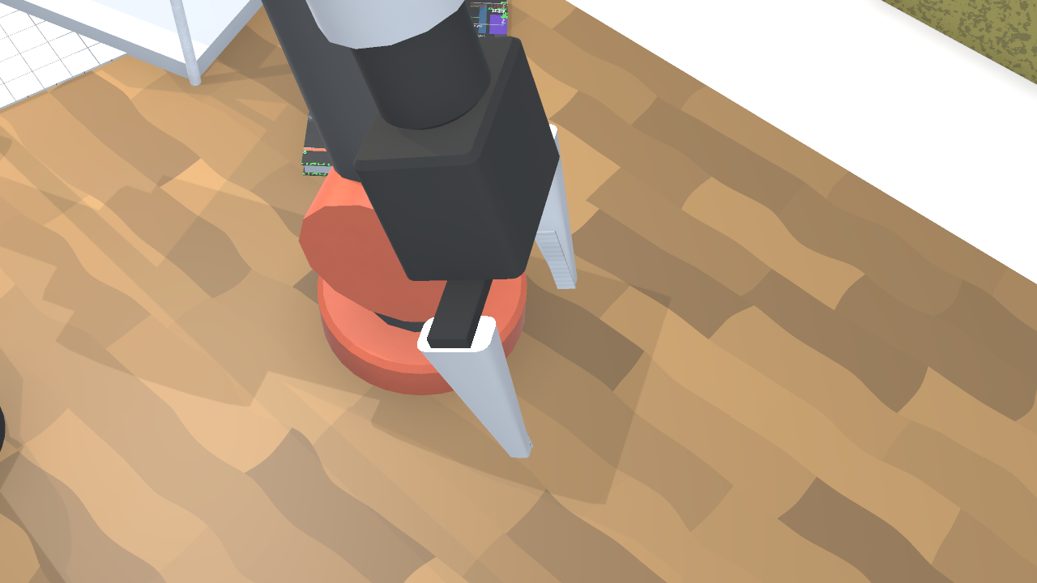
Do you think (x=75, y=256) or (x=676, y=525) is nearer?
(x=676, y=525)

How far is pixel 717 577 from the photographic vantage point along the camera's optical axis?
2.515ft

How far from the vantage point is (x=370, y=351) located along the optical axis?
2.649 ft

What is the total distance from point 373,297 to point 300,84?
15.1cm

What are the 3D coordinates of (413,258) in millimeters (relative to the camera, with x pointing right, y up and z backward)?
(-37, 12, -450)

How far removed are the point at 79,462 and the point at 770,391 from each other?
0.446 meters

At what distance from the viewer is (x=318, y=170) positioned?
0.931 metres

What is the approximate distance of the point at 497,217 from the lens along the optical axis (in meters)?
0.426

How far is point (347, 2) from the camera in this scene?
1.243ft

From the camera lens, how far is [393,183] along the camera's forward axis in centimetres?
42.3

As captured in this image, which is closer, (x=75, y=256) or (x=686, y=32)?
(x=75, y=256)

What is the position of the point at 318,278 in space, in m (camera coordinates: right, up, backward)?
(-0.132, 0.008, -0.843)

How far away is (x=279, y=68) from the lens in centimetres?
99.4

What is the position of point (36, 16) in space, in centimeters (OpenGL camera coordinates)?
(-38.4, 21.9, -101.2)

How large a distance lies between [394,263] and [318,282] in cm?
12.7

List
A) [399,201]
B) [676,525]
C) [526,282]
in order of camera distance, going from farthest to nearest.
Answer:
[526,282]
[676,525]
[399,201]

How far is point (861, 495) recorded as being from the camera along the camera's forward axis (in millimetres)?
802

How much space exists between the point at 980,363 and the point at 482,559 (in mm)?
366

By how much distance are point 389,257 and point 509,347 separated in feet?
0.470

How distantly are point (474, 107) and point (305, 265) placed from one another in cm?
48.3

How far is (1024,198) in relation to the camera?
175.9 centimetres

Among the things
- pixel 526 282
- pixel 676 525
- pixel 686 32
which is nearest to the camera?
pixel 676 525

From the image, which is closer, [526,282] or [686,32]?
[526,282]
